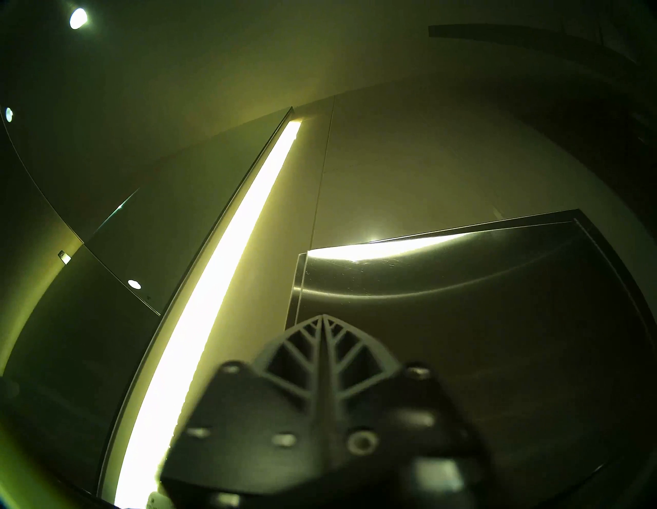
please estimate depth for the point at (289,41)
Give it in m. No need to be exact. 1.04
The point at (88,200) is how far from the point at (297,371), in m? No need to be exact. 2.45
distance from camera to the point at (297,371), in m? No need to be exact. 0.08
Range to the point at (232,91), in m? No need to be exact. 1.20
Looking from the camera, how much further away is the point at (88,200) than the point at (369,229), in m? No need to be exact. 1.24
Tell me how far it is between the point at (524,159) and the point at (232,91). Give it in m. No need to be exact. 1.34
